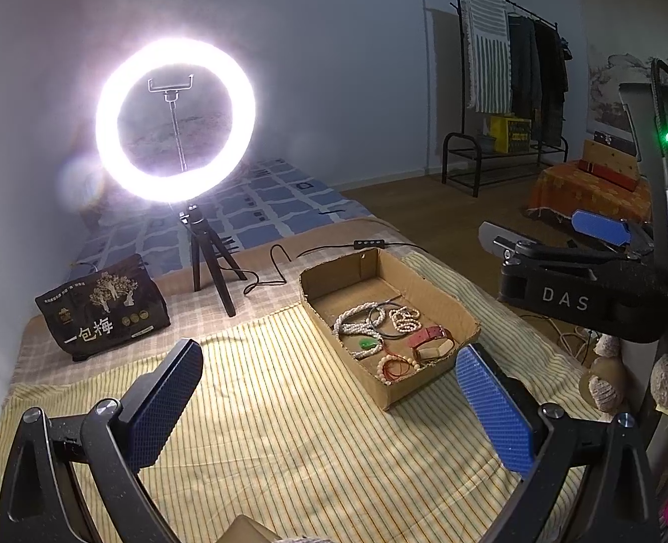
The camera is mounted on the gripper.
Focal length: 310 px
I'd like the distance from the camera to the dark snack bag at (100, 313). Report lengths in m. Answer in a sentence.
I'd say 0.43 m.
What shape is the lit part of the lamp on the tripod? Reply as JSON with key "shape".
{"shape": "ring"}
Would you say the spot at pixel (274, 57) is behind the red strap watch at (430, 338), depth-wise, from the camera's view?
Yes
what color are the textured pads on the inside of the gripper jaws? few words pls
dark blue
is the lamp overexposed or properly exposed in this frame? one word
Overexposed
